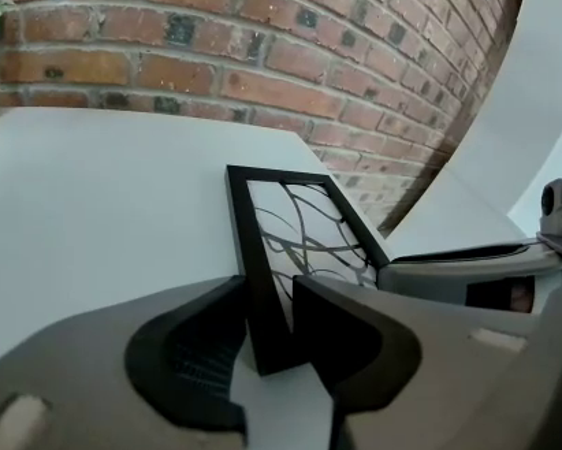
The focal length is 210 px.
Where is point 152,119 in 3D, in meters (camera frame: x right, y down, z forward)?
(-0.160, -0.125, 0.204)

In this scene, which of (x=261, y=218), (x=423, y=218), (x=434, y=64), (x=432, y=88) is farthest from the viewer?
(x=423, y=218)

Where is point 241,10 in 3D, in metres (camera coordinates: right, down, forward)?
(-0.047, -0.268, 0.169)

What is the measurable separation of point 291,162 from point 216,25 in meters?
0.207

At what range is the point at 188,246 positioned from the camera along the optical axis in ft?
0.402

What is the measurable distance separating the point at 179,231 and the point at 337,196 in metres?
0.139

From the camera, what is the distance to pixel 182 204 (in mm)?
141

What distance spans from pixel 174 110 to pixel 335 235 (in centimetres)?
27.6

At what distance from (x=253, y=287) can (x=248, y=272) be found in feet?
0.044

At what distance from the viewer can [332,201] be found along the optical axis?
0.619ft

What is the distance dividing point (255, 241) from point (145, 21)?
28.9 centimetres

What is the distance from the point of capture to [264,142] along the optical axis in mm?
250

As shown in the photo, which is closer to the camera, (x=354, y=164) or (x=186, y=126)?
(x=186, y=126)

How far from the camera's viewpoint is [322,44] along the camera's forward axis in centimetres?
23.7

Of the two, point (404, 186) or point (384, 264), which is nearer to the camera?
point (384, 264)

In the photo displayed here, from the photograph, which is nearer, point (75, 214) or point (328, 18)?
point (75, 214)

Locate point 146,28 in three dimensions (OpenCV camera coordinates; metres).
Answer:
(-0.165, -0.232, 0.148)

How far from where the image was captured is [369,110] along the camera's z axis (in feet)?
1.207

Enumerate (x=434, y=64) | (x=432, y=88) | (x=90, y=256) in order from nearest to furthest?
(x=90, y=256) < (x=434, y=64) < (x=432, y=88)

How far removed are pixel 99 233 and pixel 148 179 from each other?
60 millimetres

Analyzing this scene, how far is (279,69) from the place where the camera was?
251 mm

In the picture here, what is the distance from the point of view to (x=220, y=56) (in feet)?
0.691

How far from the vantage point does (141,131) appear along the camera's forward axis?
7.11 inches
